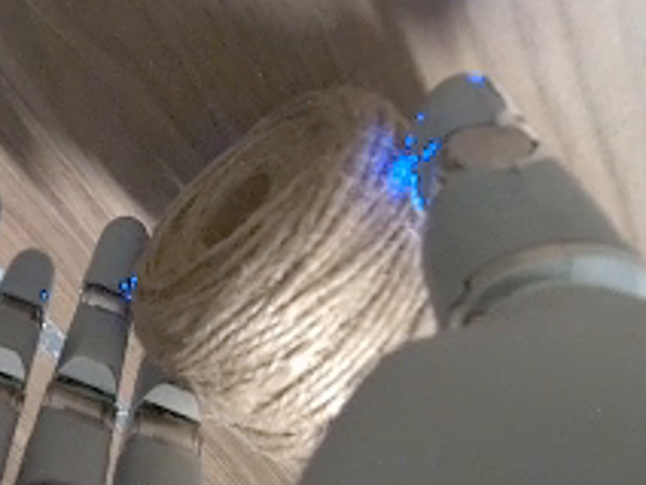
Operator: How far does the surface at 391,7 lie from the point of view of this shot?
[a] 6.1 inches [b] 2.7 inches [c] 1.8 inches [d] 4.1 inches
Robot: a
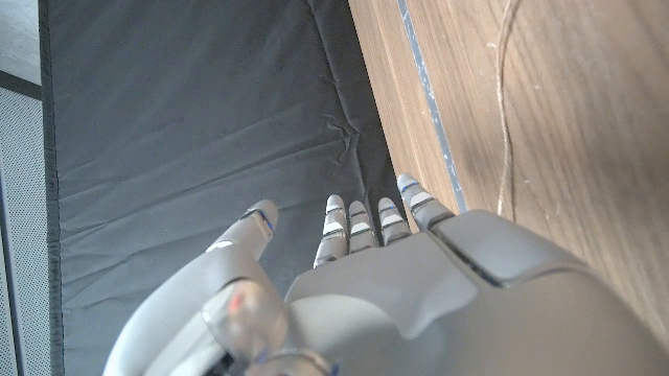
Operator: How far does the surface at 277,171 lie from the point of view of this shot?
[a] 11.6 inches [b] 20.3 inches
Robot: b
